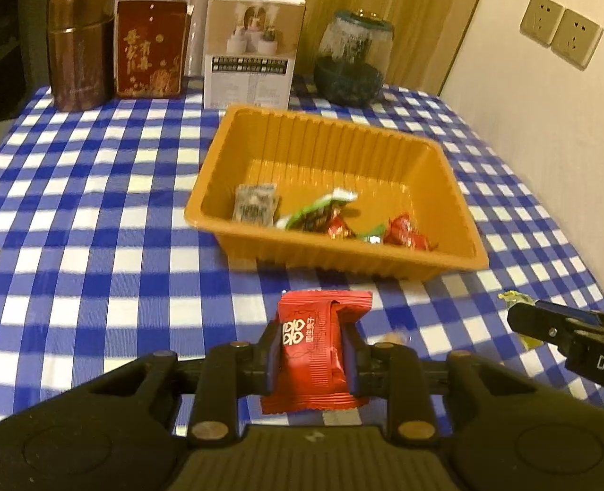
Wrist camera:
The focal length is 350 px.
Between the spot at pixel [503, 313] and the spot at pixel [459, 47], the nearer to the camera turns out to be the spot at pixel [503, 313].
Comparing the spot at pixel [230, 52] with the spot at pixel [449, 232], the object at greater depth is the spot at pixel [230, 52].
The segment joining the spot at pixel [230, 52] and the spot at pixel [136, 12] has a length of 6.3 in.
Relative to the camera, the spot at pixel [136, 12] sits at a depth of 15.1 in.
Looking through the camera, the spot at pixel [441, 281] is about 14.3 in away.
